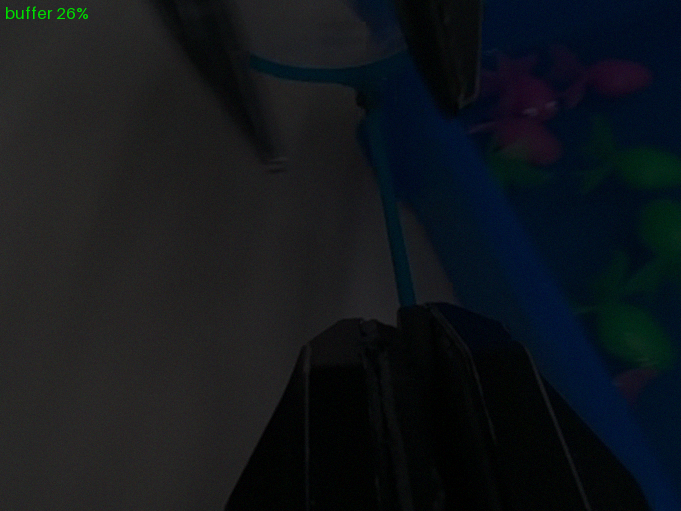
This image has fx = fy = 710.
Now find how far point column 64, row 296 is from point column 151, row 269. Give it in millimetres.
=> 34 mm
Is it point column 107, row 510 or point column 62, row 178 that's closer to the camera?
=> Point column 107, row 510
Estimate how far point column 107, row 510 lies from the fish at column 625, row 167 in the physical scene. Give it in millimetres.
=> 200 mm
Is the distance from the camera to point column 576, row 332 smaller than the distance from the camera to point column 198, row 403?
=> Yes
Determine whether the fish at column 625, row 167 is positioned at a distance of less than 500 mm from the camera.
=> Yes
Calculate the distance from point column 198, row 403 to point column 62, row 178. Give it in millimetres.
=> 124 mm
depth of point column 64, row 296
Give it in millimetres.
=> 263 mm
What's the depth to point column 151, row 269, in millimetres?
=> 264 mm
